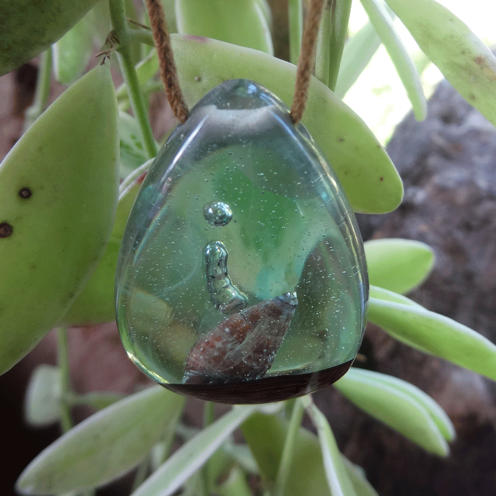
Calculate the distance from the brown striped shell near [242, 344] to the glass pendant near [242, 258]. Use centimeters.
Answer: 1.1cm
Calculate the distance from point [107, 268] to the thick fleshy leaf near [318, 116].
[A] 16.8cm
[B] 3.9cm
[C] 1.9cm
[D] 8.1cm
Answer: B
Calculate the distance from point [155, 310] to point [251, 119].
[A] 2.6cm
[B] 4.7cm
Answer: A
